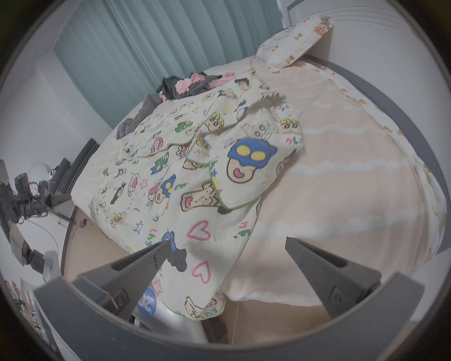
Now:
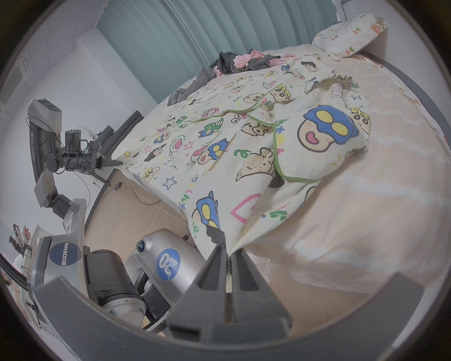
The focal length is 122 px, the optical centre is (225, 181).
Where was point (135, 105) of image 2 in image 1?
[90, 132]
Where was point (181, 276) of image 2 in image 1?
[161, 311]
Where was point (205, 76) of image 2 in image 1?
[151, 104]
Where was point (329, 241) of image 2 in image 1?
[245, 288]
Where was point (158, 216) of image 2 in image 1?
hidden
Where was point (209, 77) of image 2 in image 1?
[155, 103]
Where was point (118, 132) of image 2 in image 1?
[74, 165]
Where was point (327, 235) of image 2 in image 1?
[242, 284]
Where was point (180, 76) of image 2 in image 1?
[133, 98]
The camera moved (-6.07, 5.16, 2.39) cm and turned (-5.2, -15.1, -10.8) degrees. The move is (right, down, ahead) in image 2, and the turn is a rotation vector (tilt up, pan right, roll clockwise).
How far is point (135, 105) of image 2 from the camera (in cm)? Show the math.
In image 1: (90, 132)
Lens distortion: too large to triangulate
Depth by eye: about 190.9 cm
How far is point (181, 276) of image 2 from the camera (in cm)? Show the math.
In image 1: (161, 311)
Lens distortion: too large to triangulate
Depth by eye: about 26.4 cm
